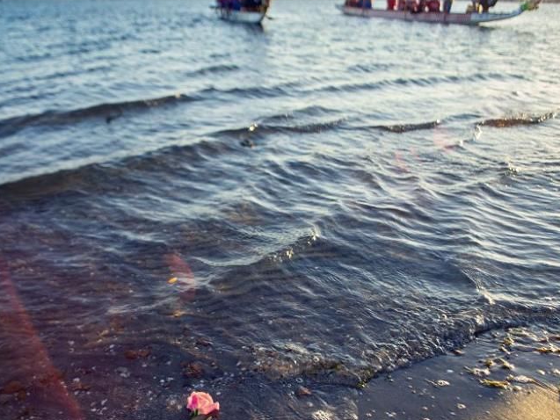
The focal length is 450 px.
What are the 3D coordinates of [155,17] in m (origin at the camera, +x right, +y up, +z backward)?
(-20.26, 30.99, -72.77)

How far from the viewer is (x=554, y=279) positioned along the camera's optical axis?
17.9 ft

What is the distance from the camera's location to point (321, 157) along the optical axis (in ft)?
34.0

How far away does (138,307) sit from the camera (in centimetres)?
498

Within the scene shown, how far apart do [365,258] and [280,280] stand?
4.13 feet

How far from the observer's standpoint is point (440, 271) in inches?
224

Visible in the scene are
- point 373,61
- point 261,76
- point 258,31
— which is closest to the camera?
point 261,76

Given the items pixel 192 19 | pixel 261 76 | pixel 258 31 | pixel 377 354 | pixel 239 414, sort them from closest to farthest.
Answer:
pixel 239 414 < pixel 377 354 < pixel 261 76 < pixel 258 31 < pixel 192 19

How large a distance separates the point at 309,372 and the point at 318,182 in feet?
17.6

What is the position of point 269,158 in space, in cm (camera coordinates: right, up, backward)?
(-26, 117, -1033)

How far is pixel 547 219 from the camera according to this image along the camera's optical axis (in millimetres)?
7160

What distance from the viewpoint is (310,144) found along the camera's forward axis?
1136 cm

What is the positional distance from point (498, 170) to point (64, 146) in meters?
9.97

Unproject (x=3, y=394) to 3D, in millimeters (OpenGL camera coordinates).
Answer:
(-2424, -1618, -3672)

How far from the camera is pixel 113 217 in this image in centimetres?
737

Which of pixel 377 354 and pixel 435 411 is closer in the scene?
pixel 435 411

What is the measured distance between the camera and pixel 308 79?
2007cm

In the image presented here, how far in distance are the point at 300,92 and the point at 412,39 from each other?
24299mm

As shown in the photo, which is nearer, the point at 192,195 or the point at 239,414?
the point at 239,414

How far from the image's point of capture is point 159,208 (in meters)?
7.75

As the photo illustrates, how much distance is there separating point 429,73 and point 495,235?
16.8 m

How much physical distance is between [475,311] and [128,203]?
587 centimetres
